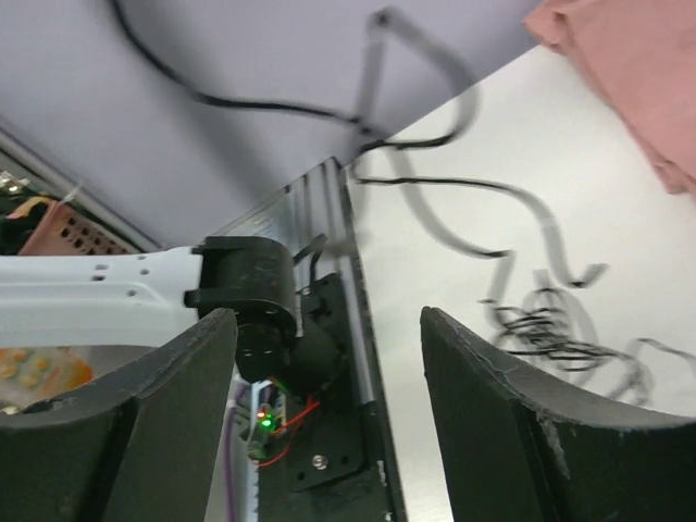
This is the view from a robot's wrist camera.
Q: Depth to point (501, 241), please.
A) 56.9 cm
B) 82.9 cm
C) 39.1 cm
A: C)
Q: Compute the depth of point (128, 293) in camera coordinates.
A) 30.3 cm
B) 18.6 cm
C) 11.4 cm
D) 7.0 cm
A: A)
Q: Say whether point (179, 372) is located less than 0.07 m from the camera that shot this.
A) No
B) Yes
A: A)
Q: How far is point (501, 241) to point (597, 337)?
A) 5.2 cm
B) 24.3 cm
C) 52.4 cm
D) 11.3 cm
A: D)
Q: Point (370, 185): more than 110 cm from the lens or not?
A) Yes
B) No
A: B)
